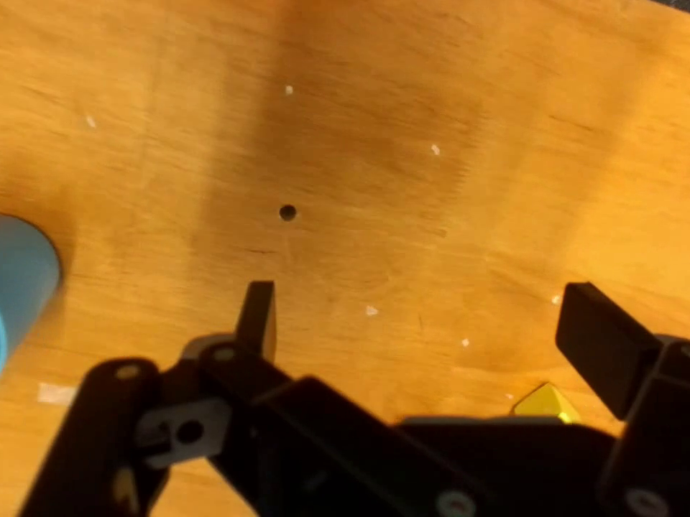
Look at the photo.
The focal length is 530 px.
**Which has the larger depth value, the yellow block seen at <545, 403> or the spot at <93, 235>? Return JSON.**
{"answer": "yellow block seen at <545, 403>"}

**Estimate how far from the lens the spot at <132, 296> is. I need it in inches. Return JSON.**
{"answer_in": 11.7}

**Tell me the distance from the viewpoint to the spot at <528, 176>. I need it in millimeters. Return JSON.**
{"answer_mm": 297}

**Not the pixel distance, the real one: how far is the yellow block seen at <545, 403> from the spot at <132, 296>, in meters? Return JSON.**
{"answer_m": 0.259}

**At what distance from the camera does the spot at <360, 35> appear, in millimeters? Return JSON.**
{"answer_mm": 269}

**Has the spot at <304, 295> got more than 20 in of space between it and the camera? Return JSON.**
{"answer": false}

